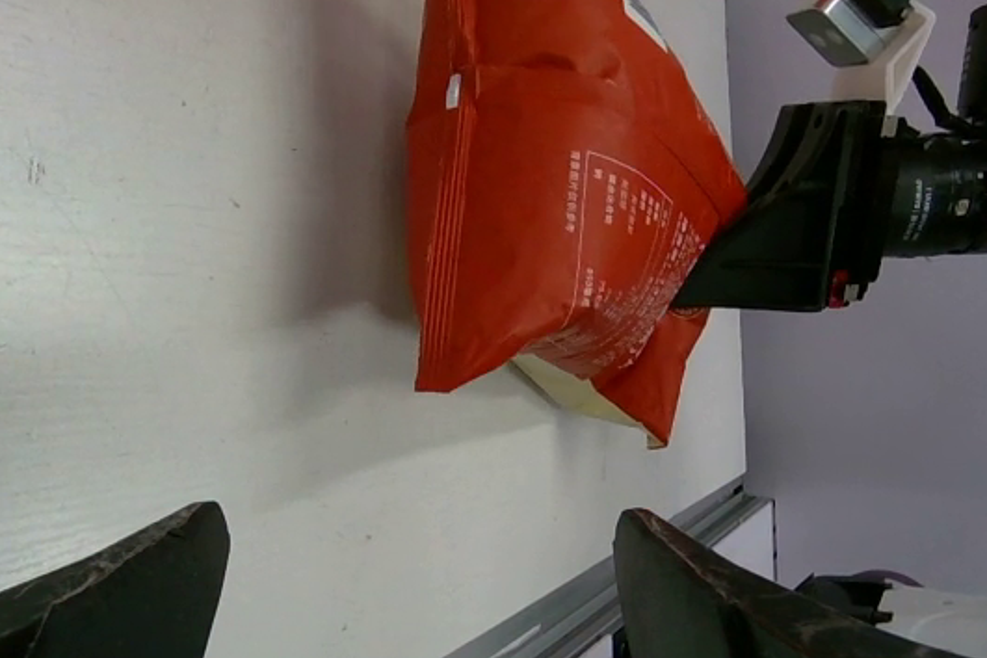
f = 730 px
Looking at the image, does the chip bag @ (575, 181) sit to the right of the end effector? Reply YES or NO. YES
